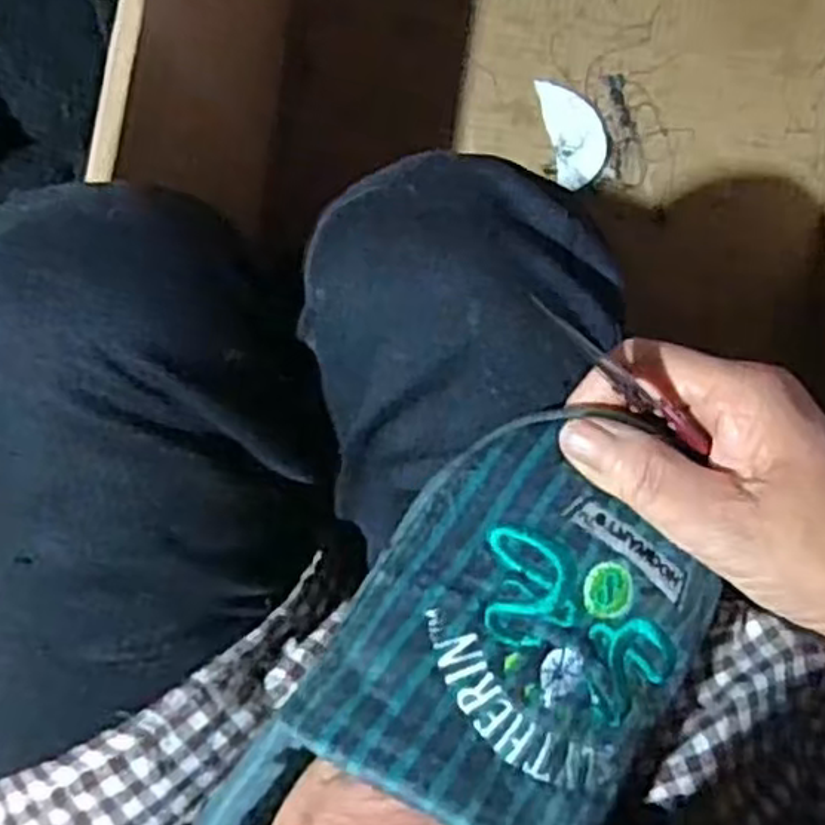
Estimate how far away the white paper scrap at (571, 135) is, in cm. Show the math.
Endpoints: (550, 81), (573, 190)
Physical size ≈ 9.1 cm
Size in the image = √((573 - 550)² + (190 - 81)²) = 111 px
Focal length ≈ 920 px
Distance = focal length × physical size / size in the image = 920 × 9.1 / 111 = 75.4 cm
